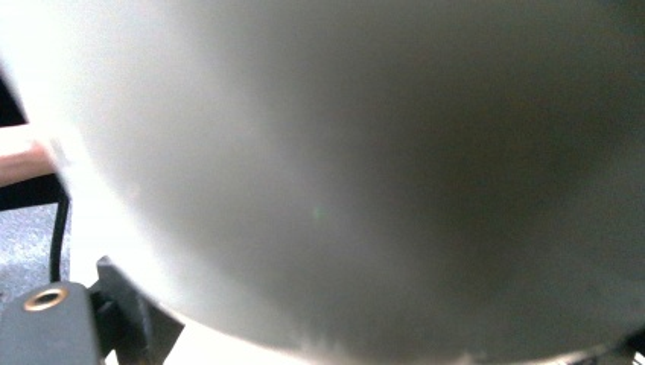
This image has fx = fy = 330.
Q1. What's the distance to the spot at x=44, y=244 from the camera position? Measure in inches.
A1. About 45.8 in.

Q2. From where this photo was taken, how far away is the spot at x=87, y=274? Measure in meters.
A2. About 0.223 m.

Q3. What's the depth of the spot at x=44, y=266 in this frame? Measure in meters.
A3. About 1.083 m.

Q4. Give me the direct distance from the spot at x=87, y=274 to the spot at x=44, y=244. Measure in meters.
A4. About 1.259 m.

